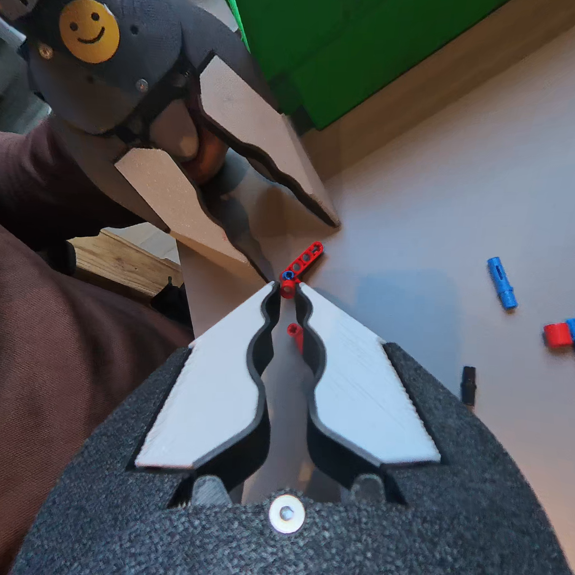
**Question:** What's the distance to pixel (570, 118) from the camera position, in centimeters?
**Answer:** About 14.9 cm.

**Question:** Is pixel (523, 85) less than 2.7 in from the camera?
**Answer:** No.

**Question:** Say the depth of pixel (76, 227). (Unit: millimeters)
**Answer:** Pixel (76, 227) sits about 339 mm away.

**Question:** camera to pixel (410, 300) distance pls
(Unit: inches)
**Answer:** 6.0 in.

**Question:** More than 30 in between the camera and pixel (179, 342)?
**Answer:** No.

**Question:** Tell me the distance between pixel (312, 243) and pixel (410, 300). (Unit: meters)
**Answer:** That's roughly 0.070 m.

